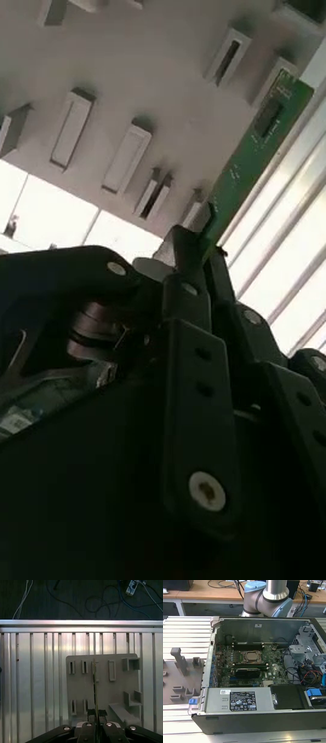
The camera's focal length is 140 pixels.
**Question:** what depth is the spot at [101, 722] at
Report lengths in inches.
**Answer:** 4.8

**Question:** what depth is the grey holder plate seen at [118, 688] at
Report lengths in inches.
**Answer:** 14.9

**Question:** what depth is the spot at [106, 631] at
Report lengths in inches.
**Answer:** 15.4

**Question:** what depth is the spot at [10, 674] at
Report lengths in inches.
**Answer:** 15.1

